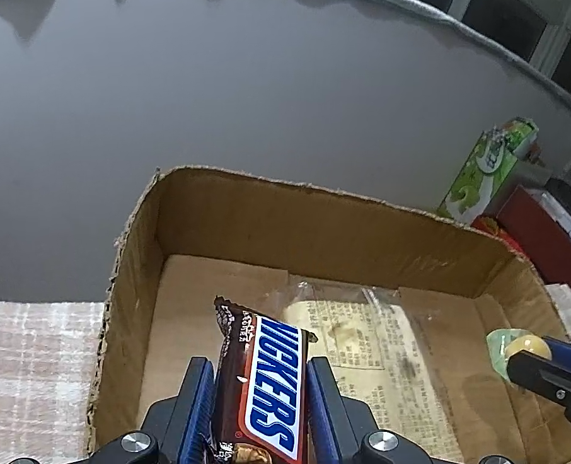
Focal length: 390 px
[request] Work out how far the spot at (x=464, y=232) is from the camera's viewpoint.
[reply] The distance between the lens and the spot at (x=464, y=232) is 250 millimeters.
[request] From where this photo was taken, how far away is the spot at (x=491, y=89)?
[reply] The spot at (x=491, y=89) sits 705 millimeters from the camera.
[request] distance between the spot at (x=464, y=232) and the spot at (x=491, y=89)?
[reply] A straight line from the spot at (x=464, y=232) to the spot at (x=491, y=89) would be 633 millimeters long.
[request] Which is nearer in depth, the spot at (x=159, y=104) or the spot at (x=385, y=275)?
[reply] Looking at the spot at (x=159, y=104) and the spot at (x=385, y=275), the camera sits closer to the spot at (x=385, y=275).
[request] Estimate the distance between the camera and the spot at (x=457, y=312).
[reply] The picture puts the spot at (x=457, y=312) at a depth of 270 millimeters.
